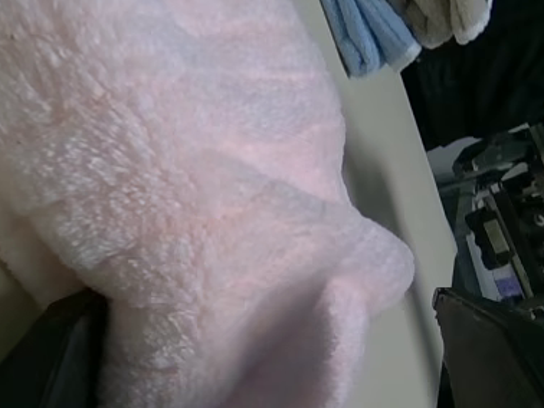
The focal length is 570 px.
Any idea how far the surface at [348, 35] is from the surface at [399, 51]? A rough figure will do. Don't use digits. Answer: four centimetres
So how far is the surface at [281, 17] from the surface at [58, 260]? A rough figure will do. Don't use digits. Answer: eight centimetres
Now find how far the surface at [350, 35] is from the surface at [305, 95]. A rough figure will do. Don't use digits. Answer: thirty-two centimetres
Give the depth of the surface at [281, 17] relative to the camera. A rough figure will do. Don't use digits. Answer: fifteen centimetres
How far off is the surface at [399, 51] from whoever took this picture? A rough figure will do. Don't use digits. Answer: forty-four centimetres
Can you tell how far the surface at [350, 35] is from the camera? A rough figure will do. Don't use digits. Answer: forty-four centimetres
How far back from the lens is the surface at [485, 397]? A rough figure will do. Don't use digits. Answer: ten centimetres
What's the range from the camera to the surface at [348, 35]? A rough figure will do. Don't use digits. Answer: forty-five centimetres
